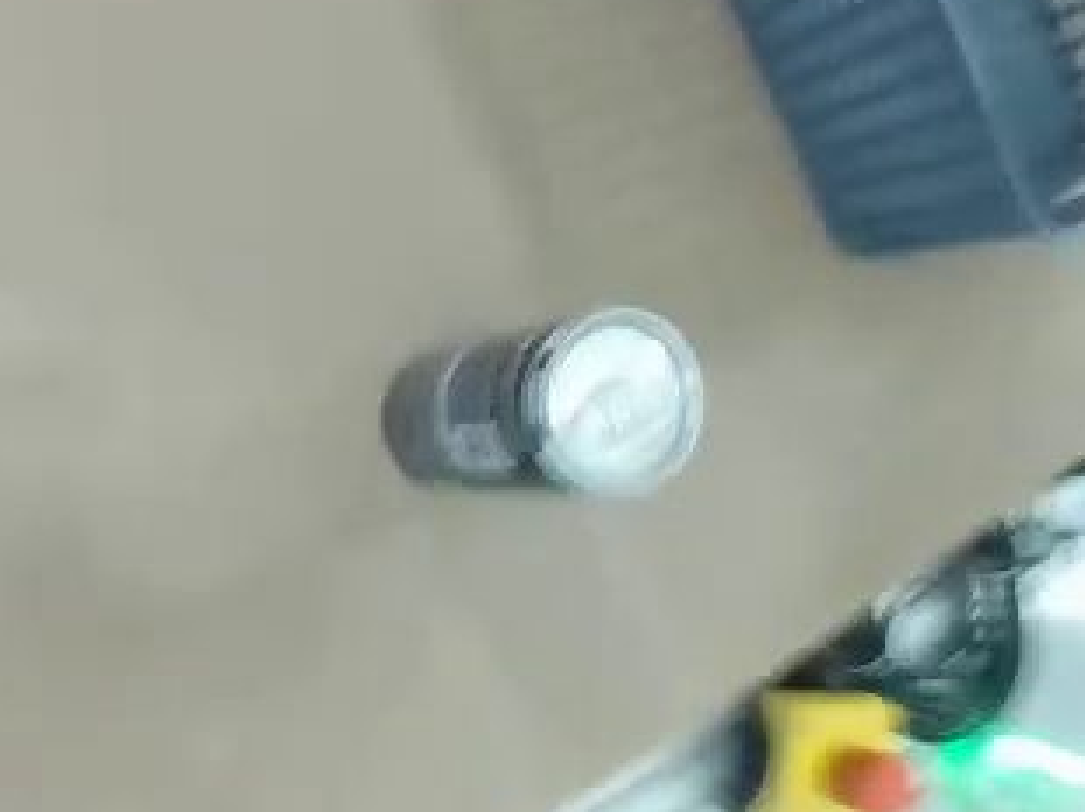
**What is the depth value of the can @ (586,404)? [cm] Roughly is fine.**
roughly 36 cm

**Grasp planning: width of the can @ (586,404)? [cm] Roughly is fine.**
roughly 5 cm

